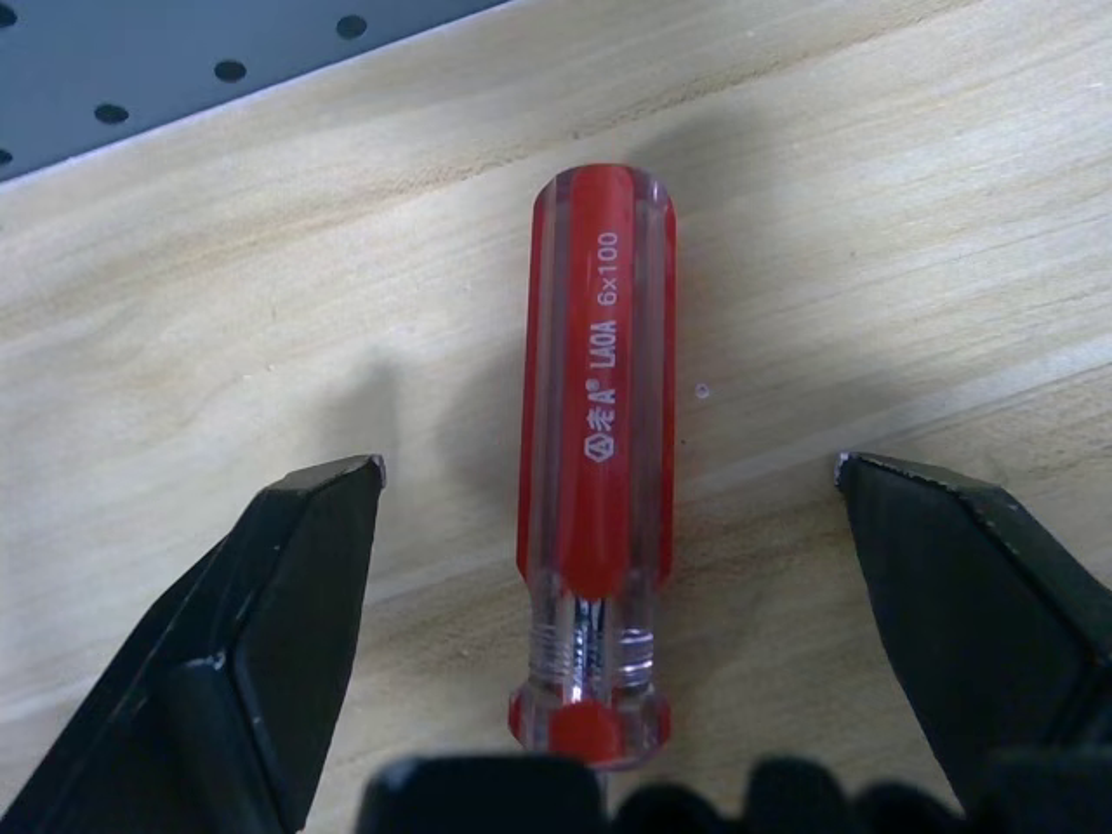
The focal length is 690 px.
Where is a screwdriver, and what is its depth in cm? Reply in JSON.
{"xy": [600, 337], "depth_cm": 9.7}
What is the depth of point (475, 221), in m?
0.129
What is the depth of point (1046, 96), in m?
0.119
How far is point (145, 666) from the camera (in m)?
0.060
